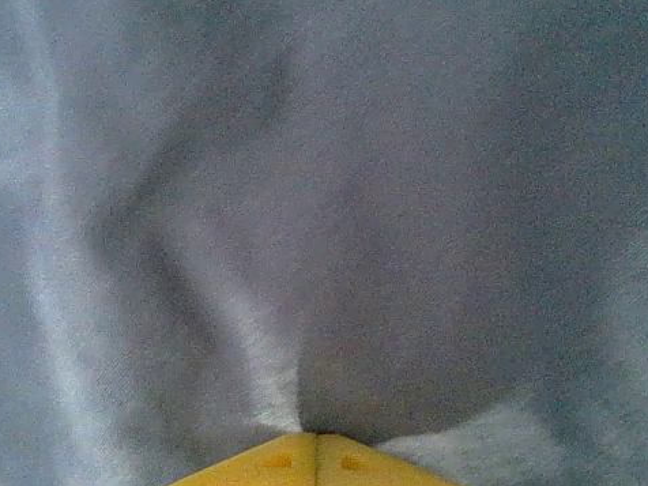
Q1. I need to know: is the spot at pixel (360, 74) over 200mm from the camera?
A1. nope

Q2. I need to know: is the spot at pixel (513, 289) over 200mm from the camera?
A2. nope

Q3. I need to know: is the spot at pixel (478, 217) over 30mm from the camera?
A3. yep

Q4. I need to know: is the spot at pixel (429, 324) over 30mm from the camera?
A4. yep

